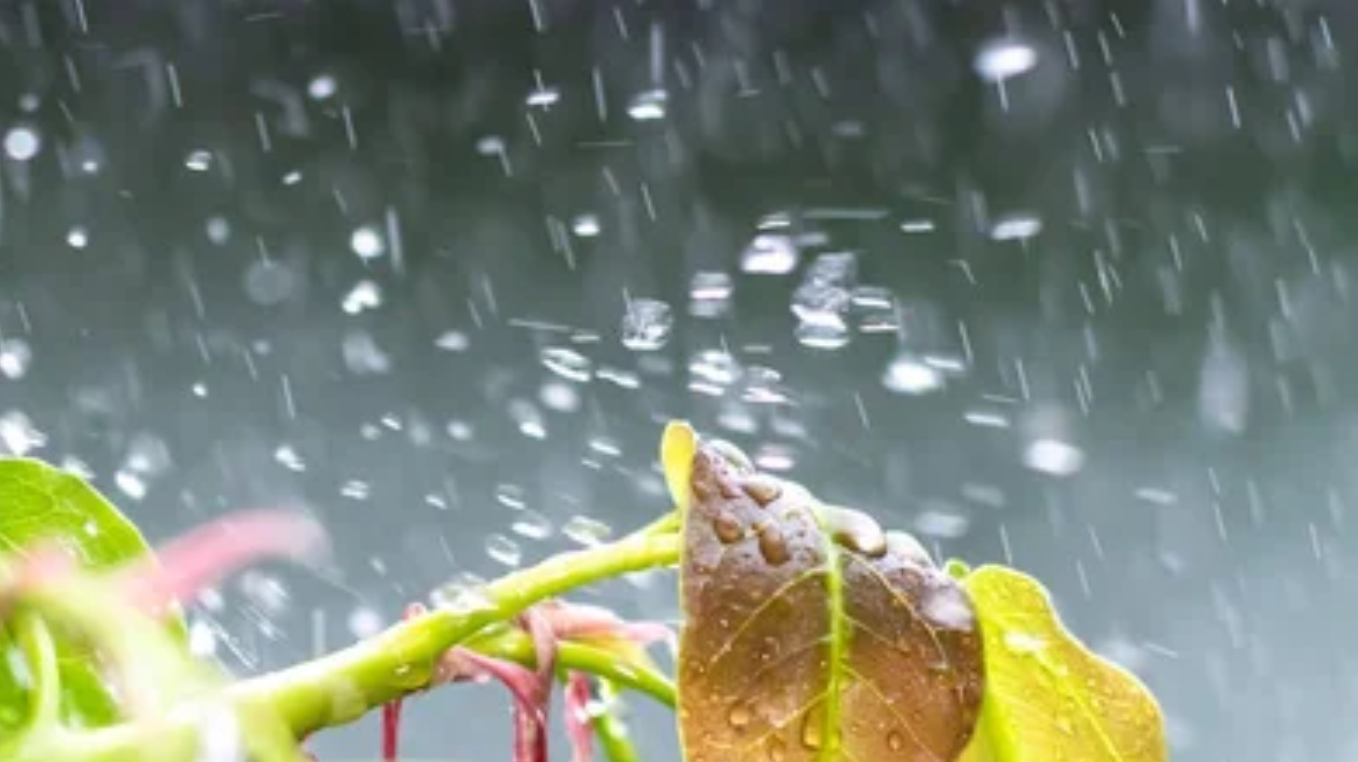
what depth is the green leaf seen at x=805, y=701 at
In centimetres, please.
32.8 centimetres
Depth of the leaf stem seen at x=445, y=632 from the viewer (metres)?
0.319 metres
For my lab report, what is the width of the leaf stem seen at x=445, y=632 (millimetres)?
4 millimetres
